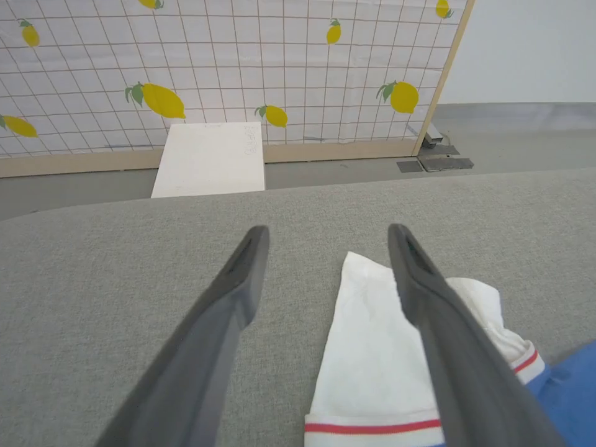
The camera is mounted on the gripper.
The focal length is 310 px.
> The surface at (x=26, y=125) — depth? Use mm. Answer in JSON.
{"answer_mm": 706}
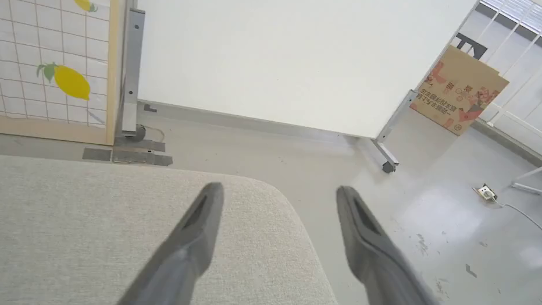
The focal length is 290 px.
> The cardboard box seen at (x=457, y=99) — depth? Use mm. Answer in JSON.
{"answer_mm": 1986}
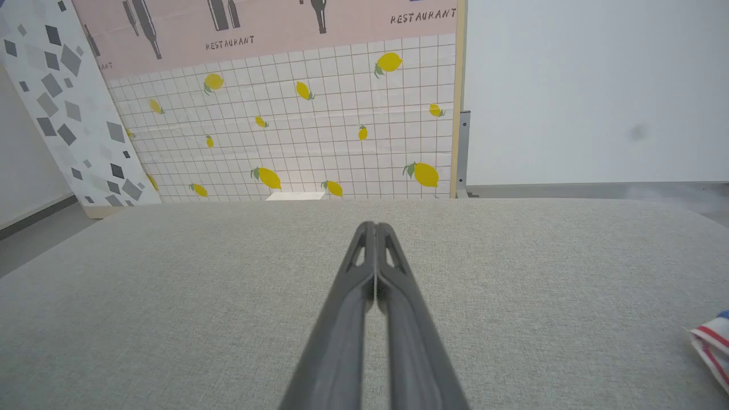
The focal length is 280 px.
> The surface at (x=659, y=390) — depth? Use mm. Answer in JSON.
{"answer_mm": 177}
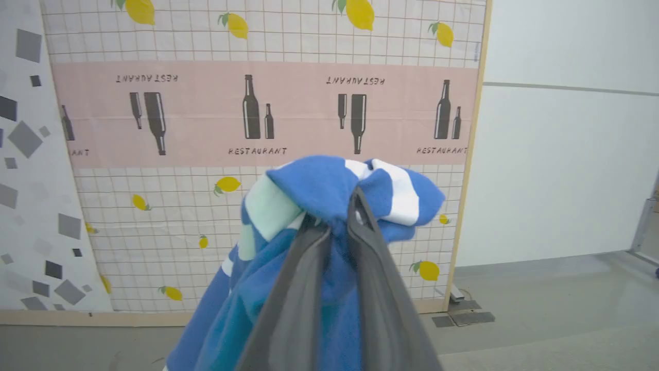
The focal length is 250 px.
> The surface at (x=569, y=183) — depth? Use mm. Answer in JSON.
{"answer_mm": 1120}
